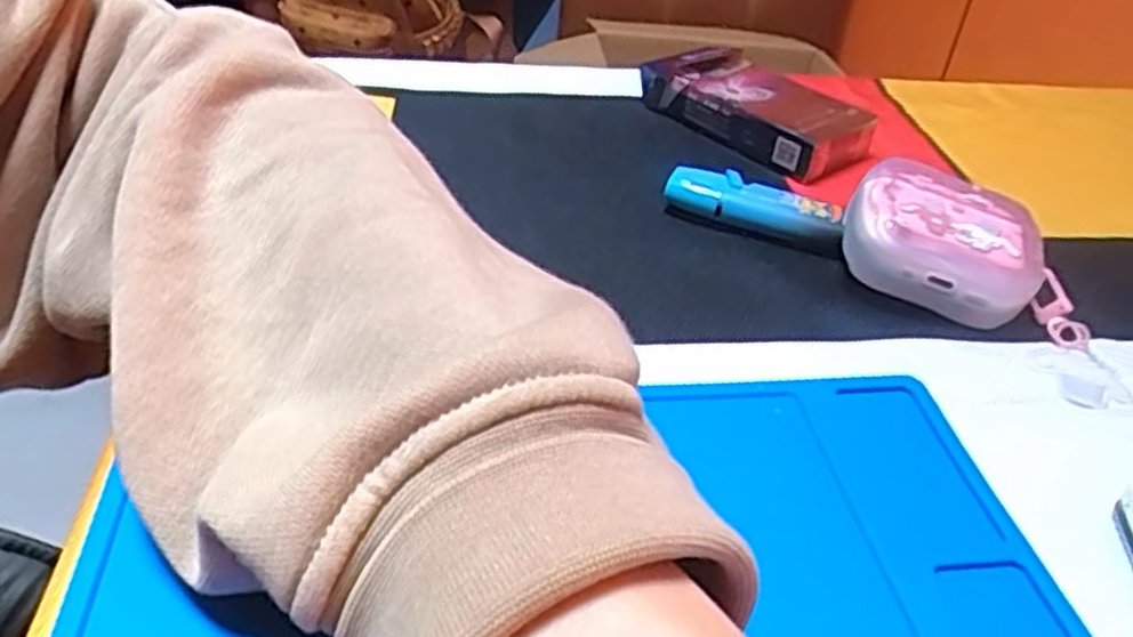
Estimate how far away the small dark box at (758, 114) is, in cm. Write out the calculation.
Edges: (650, 61), (861, 159)
Real size ~ 11.0 cm
Size in pixels = sqrt((861 - 650)**2 + (159 - 61)**2) = 233 px
Focal length ~ 880 px
Distance = focal length * real size / size in pixels = 880 * 11.0 / 233 = 41.5 cm
